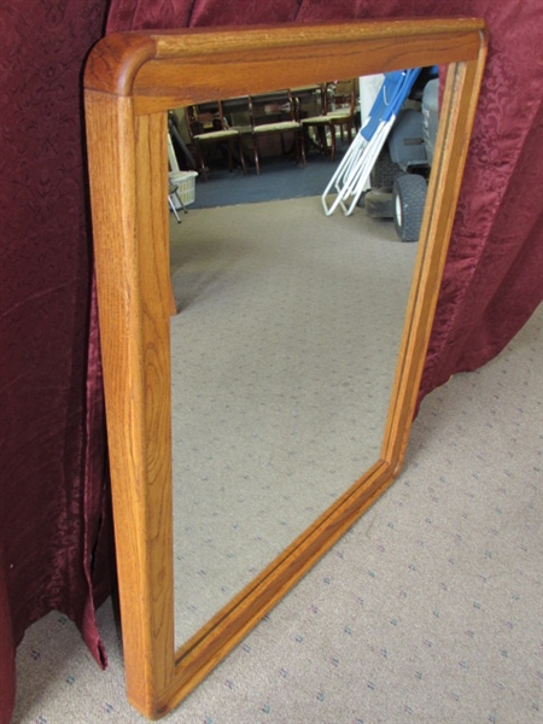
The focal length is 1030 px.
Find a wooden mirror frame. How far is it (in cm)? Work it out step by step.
Pixel: (147, 293)
Endpoints: (142, 713), (282, 28)
Size in pixels = sqrt((282 - 142)**2 + (713 - 28)**2) = 699 px
Actual size ~ 96.4 cm
Distance from the camera = focal length * actual size / size in pixels = 1030 * 96.4 / 699 = 142.0 cm
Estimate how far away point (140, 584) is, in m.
1.549
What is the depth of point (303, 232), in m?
1.872
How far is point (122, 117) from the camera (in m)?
1.237
